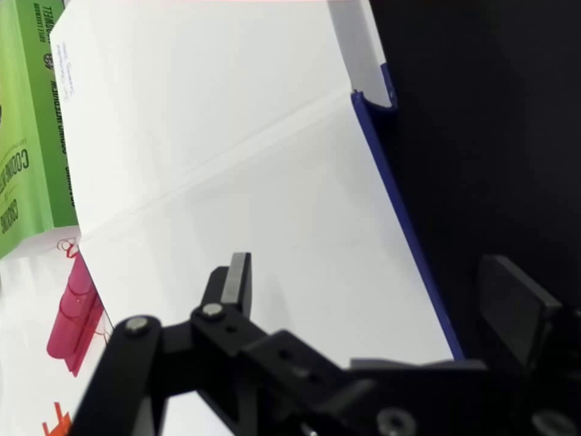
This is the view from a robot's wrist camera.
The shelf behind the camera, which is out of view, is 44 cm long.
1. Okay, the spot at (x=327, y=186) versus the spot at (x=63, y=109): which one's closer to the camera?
spot at (x=327, y=186)
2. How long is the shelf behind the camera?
44 cm
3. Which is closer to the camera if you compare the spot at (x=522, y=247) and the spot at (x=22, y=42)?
spot at (x=522, y=247)
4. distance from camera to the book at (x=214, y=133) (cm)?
21
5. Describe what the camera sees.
A large white object with a fold across it and a dark blue edge fills the middle of the view, next to a black area on the right. Black gripper parts reach in from the bottom. On the left are a green item with printed text, a pinkish-red object and a bit of something orange.
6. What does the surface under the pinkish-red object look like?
It is a plain white surface.
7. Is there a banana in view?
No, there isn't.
